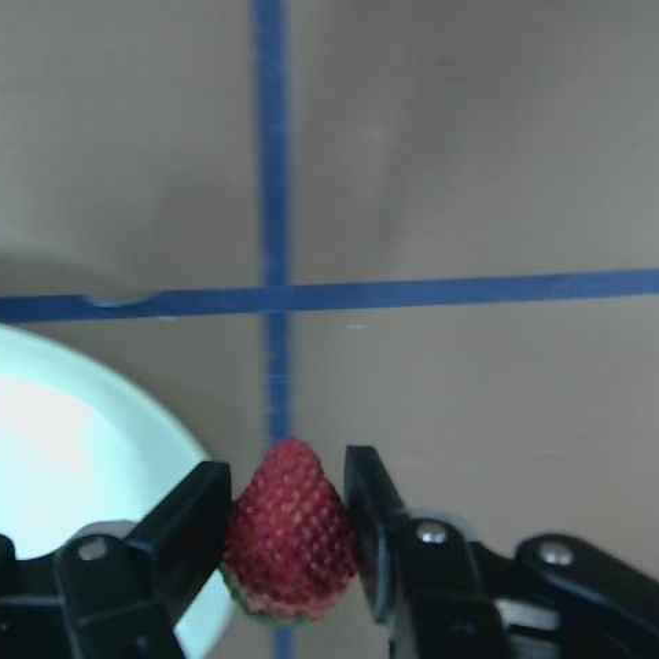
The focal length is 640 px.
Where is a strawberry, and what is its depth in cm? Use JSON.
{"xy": [290, 538], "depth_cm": 12.9}
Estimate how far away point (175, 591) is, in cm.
8.9
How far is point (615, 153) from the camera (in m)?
0.21
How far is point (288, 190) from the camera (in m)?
0.21
